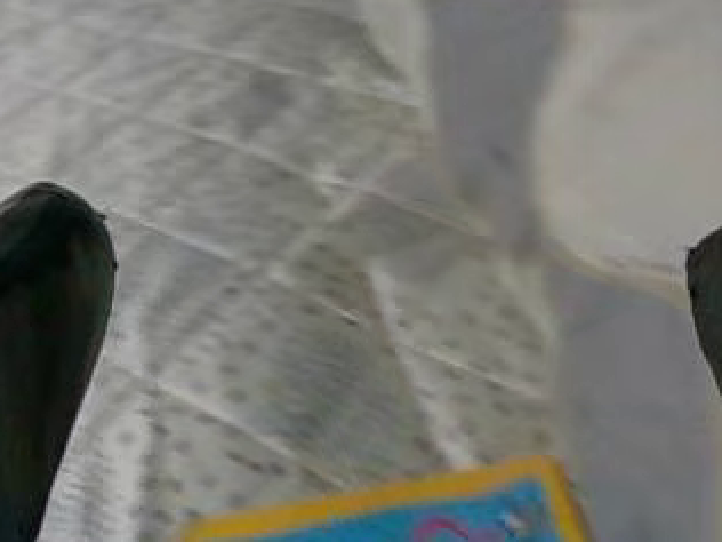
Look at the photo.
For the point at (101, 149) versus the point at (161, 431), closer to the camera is the point at (161, 431).
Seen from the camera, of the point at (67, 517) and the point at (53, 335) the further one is the point at (67, 517).
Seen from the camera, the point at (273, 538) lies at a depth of 44.0 cm.
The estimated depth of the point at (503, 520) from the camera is 43.6 cm.
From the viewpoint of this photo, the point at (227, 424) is 49.1 cm away.
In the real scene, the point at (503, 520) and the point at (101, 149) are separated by 40.7 cm, point to point.
